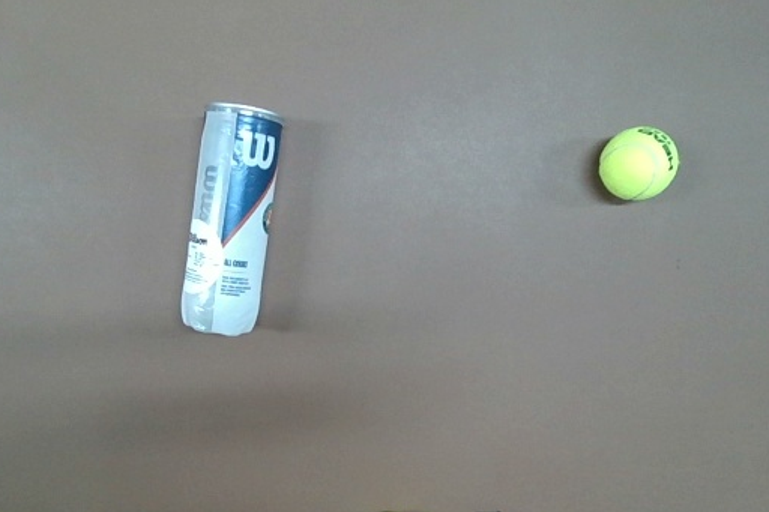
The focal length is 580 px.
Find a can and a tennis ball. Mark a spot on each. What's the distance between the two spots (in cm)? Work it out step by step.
Can: at (230, 222), depth ≈ 52.8 cm
Tennis ball: at (642, 158), depth ≈ 51.5 cm
Gap in the image plane ≈ 37.3 cm
Depth gap = 52.8 − 51.5 = 1.3 cm
Distance = √(gap in the image plane² + depth gap²) = √(37.3² + 1.3²) = 37.3 cm
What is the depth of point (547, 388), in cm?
61.0
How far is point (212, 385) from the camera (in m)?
0.628
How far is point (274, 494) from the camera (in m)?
0.645
